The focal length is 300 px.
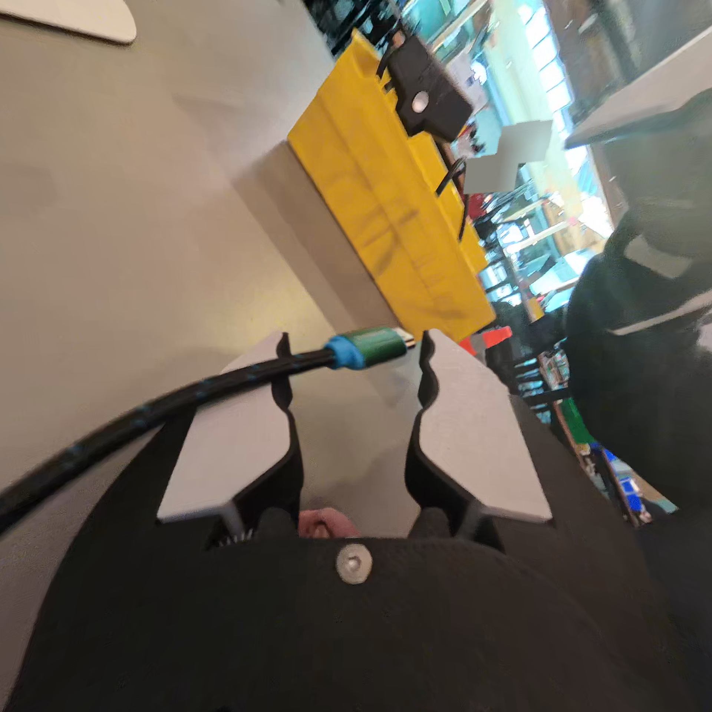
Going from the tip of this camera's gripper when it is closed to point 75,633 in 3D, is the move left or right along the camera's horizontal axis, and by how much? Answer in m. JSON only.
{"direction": "left", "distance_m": 0.042}

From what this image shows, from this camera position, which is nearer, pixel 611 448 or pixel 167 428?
pixel 167 428

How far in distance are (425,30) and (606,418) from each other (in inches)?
266.82

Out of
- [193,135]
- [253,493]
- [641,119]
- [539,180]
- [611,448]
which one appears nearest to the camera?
[253,493]

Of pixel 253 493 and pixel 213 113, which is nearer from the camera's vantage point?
pixel 253 493

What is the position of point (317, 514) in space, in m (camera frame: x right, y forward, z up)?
(-0.021, 0.166, -0.088)

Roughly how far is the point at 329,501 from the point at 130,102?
0.263 meters

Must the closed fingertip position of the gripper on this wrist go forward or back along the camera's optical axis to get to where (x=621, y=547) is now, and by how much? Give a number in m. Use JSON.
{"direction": "back", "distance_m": 0.088}

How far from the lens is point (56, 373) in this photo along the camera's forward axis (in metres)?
0.108

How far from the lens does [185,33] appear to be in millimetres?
236

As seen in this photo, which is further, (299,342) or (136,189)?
(299,342)

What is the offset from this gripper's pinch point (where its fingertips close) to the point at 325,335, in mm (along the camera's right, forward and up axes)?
(-25, 101, 7)

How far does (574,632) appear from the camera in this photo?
4.2cm

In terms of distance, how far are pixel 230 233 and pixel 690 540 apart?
46.3 cm

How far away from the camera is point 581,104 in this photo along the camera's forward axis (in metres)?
4.628

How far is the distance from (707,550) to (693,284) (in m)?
0.279

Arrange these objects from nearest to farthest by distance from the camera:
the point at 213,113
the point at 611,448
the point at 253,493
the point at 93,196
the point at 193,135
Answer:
1. the point at 253,493
2. the point at 93,196
3. the point at 193,135
4. the point at 213,113
5. the point at 611,448

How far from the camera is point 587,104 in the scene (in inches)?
179.73

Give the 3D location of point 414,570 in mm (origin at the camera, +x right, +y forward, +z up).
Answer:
(9, 48, -34)

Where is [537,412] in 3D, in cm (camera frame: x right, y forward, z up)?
(168.0, 277.0, -52.4)

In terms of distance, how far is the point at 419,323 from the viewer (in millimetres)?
359

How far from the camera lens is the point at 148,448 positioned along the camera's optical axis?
0.073m

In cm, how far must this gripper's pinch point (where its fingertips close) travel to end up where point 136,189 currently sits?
14.0

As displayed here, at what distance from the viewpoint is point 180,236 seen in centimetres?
16.8

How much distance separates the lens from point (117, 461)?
0.112 metres

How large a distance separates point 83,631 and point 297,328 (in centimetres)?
18.5

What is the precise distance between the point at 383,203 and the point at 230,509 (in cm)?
30.7
